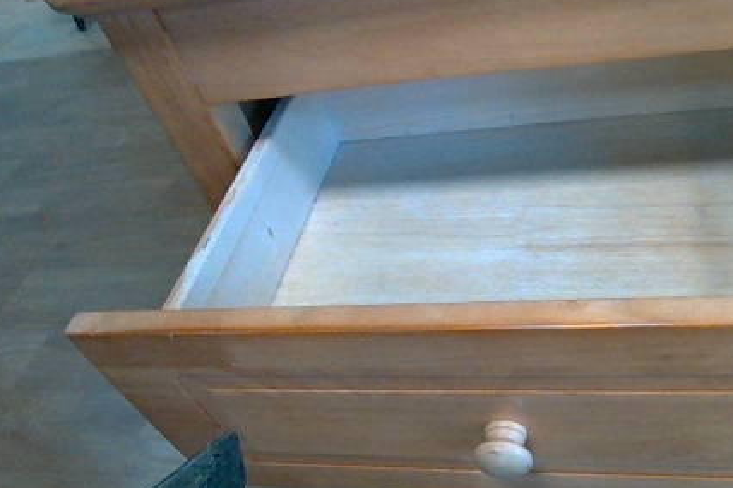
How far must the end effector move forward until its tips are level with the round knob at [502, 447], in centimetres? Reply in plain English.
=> Projected onto the approach axis, the distance from the fingertips to the round knob at [502, 447] comes to 14.2 centimetres.
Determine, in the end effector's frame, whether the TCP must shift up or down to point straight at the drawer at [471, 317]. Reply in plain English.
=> To aim directly at the drawer at [471, 317], the end effector must shift, in its own frame, down.
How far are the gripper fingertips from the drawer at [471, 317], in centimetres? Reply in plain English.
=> Distance from the claw tips to the drawer at [471, 317] is estimated at 15.3 centimetres.
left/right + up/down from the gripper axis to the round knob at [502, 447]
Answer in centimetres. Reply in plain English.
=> Aligning the claw with the round knob at [502, 447] in the gripper's own frame takes 1.2 centimetres to the right and 13.0 centimetres down.
